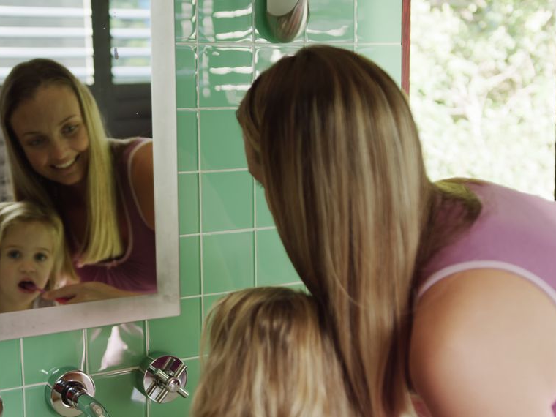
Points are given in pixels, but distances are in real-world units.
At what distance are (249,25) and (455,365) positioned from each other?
89cm

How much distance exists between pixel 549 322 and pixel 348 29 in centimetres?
91

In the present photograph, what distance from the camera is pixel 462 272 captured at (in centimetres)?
78

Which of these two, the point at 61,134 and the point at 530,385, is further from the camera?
the point at 61,134

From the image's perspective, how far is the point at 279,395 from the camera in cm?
85

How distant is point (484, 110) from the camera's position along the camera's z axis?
256 centimetres

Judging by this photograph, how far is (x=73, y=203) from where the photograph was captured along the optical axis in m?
1.27

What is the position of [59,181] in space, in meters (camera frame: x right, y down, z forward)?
(-0.38, -0.05, 1.25)

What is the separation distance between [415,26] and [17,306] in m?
1.24

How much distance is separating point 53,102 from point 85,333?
42cm

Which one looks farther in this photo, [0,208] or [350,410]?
[0,208]

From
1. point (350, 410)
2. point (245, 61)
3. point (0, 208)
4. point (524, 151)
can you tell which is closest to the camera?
point (350, 410)

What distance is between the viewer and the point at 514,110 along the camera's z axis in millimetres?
2505

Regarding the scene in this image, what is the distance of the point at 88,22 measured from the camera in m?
1.24

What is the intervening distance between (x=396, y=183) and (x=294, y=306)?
192 mm

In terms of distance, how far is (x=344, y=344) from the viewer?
0.87 m

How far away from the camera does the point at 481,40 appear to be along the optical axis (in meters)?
2.56

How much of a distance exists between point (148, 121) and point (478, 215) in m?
0.68

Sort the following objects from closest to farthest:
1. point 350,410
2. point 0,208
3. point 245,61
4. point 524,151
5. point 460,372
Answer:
point 460,372, point 350,410, point 0,208, point 245,61, point 524,151

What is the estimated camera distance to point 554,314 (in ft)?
2.52

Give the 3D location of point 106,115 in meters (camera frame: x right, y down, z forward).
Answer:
(-0.30, -0.16, 1.28)

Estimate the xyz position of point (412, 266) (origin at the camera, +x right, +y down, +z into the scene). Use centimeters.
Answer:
(15, 7, 84)

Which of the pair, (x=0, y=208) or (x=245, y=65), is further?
(x=245, y=65)
